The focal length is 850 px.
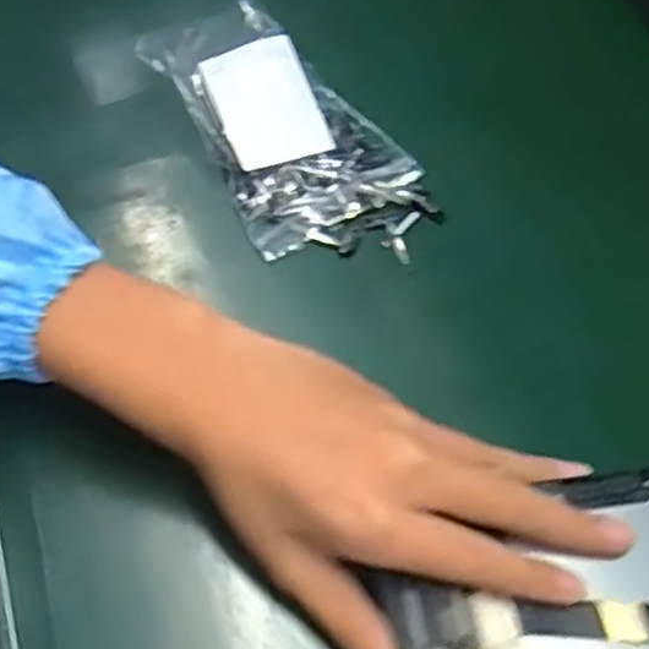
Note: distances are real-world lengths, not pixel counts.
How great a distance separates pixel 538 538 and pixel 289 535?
3.64 inches

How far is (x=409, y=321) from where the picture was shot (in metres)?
0.41

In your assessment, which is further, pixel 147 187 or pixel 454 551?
pixel 147 187

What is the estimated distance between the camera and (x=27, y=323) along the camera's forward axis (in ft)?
1.01

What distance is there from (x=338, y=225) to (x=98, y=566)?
194 millimetres

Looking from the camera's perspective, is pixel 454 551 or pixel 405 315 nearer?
pixel 454 551

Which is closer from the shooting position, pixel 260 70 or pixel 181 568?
pixel 181 568

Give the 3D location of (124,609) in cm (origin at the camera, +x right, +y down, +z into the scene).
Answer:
(-7.8, 11.0, 33.2)

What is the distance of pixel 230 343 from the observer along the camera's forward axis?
0.32 m

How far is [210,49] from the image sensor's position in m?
0.44

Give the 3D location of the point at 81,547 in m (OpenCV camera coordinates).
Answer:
(-0.097, 0.089, 0.341)

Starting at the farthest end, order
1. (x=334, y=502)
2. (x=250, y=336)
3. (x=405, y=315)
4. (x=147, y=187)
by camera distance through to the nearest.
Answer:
(x=147, y=187) > (x=405, y=315) > (x=250, y=336) > (x=334, y=502)

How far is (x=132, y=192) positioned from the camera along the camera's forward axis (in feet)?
1.52

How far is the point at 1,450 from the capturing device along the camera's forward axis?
1.148 ft

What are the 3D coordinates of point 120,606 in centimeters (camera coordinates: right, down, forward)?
(-7.9, 10.9, 33.3)

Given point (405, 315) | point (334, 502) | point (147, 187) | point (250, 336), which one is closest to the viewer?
point (334, 502)

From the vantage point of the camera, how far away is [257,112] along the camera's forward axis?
426 millimetres

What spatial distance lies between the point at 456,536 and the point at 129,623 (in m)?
0.13

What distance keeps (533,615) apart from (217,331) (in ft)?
0.51

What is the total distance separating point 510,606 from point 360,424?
0.287ft

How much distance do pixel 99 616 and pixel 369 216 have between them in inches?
8.80

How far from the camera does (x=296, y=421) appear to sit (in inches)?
12.05

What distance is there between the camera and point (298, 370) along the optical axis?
32.0 centimetres
